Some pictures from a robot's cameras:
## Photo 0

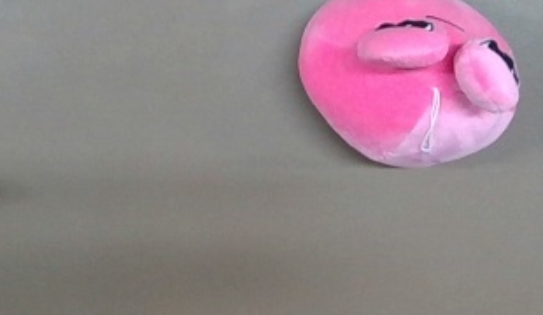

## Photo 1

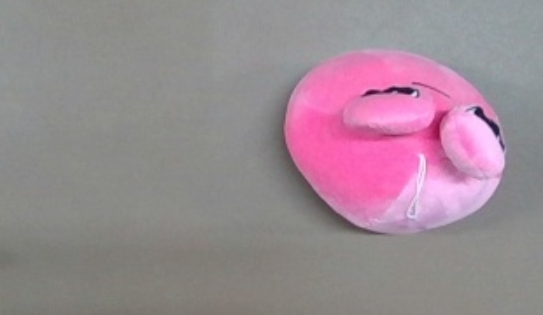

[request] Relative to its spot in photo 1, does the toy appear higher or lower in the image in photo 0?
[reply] higher
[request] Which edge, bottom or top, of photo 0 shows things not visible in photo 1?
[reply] bottom
